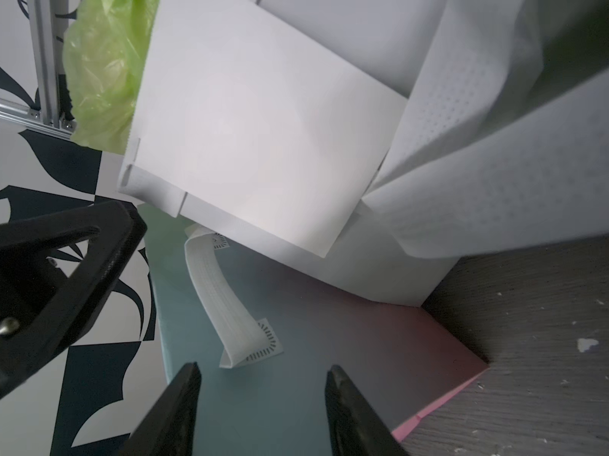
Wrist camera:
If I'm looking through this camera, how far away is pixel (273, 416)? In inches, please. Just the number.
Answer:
4.6
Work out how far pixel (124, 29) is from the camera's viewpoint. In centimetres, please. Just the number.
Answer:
13.0
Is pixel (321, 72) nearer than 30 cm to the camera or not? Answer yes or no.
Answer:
yes
